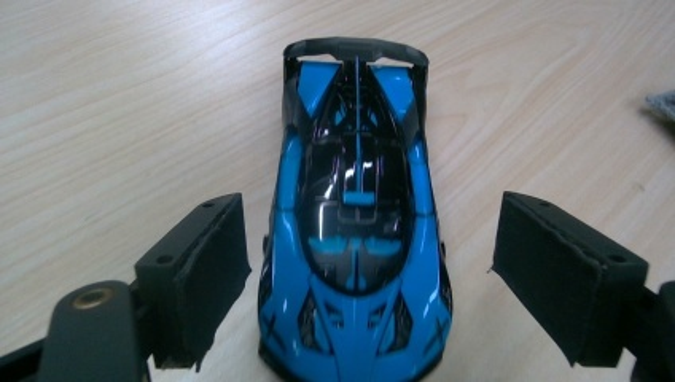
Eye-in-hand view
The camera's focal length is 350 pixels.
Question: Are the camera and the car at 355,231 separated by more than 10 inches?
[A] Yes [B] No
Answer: B

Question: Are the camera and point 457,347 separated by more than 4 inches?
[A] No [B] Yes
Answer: B

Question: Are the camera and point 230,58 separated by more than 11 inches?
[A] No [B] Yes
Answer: A

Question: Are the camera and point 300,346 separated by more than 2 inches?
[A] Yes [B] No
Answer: A

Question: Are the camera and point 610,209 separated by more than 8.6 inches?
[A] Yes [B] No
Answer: B

